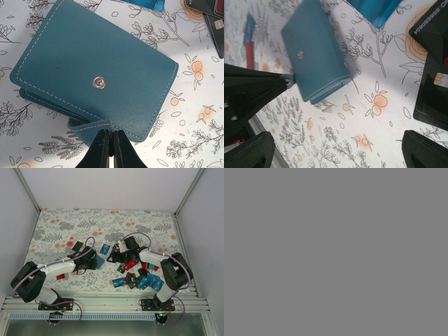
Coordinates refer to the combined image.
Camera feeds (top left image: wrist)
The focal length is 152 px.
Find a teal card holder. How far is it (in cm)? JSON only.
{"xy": [96, 66], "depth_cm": 10.5}
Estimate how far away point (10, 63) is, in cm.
11.3
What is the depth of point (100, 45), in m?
0.11
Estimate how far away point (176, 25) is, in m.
0.14
